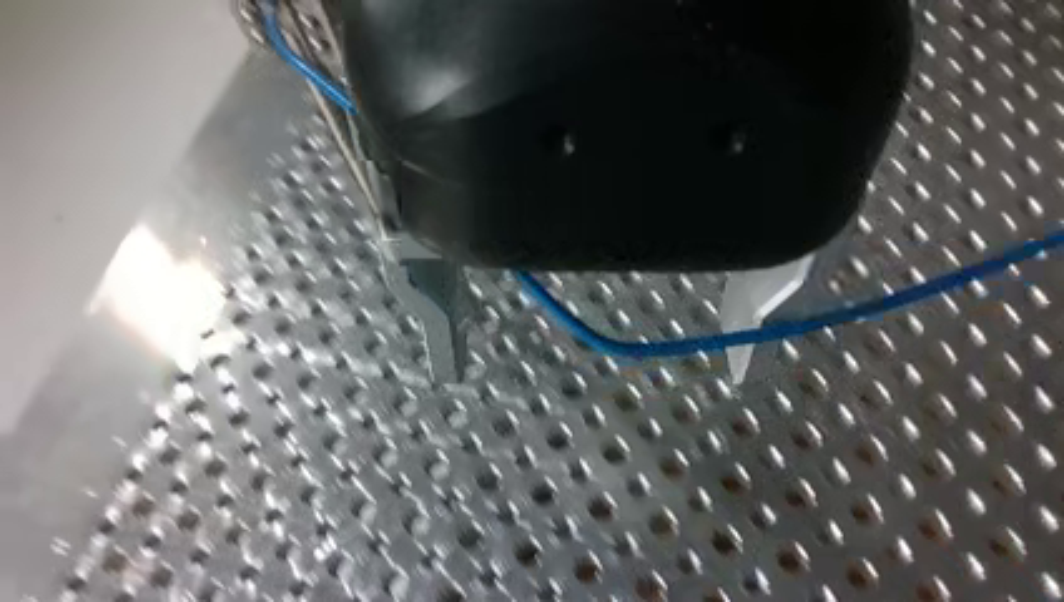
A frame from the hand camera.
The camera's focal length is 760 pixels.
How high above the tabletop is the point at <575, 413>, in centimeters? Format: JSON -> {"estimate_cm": 0.0}
